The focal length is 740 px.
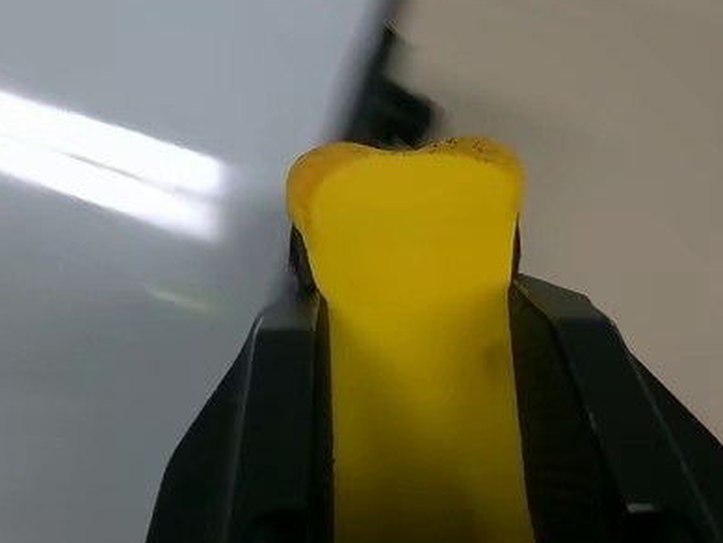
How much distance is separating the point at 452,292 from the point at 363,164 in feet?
0.068

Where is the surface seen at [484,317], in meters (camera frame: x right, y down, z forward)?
(0.016, 0.006, 0.095)

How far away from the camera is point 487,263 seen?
97 mm

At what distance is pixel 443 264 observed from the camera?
96 mm

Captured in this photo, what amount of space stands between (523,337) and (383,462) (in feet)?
0.075

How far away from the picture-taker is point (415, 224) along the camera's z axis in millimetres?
97

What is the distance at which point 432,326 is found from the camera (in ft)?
0.309

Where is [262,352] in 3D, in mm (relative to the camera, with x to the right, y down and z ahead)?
(-11, 9, 79)

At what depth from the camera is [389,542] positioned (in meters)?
0.088

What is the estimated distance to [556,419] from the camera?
0.257ft

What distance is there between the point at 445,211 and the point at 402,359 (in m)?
0.021

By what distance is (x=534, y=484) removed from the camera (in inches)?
3.43

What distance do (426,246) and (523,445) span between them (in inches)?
1.09

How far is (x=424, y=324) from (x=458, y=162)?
23 mm

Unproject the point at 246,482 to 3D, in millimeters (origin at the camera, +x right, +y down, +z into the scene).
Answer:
(-10, 18, 64)

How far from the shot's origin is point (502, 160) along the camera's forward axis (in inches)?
4.06

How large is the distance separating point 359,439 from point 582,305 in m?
0.031

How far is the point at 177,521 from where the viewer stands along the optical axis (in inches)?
2.51
